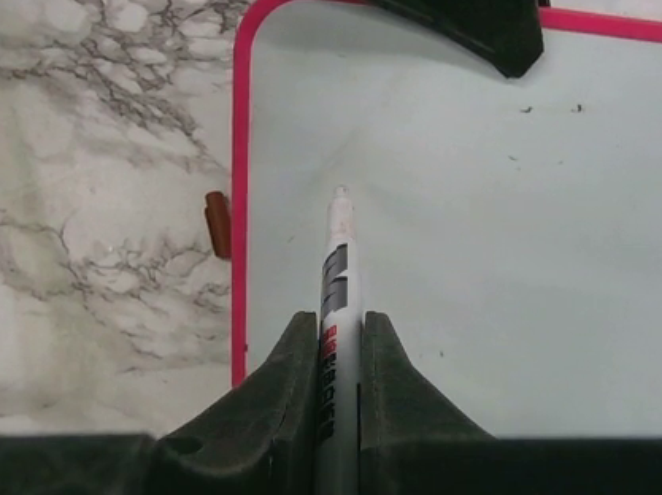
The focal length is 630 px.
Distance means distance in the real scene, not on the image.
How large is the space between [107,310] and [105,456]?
0.364 metres

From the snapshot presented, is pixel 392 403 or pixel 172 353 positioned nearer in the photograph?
pixel 392 403

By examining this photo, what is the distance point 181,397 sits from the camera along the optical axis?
36.3cm

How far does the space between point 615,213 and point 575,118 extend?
37 millimetres

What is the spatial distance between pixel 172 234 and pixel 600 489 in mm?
368

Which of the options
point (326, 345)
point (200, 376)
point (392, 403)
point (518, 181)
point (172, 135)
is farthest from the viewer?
point (172, 135)

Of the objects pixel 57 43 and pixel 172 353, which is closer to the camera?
pixel 172 353

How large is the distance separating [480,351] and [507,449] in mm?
211

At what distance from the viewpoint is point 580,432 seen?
0.248 meters

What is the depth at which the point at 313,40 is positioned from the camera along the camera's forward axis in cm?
20.1

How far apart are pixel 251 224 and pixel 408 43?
3.36 inches

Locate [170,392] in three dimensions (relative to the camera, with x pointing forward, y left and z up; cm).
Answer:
(36.5, 9.2, -8.4)

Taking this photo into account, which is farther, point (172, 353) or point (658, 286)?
point (172, 353)

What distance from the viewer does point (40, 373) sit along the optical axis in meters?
0.376

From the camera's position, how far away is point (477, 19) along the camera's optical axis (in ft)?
0.582

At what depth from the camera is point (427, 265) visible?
227mm

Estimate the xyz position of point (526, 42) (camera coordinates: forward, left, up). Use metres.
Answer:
(0.180, -0.058, 0.061)

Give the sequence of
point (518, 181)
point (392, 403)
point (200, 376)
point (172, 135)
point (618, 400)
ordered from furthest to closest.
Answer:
point (172, 135)
point (200, 376)
point (618, 400)
point (518, 181)
point (392, 403)

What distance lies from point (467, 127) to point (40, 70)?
324mm

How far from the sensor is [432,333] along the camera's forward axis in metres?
0.238

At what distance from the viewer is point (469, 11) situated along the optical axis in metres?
0.176

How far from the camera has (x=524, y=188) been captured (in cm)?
20.8

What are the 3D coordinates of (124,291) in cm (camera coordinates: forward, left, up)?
(38.0, 12.2, -2.6)
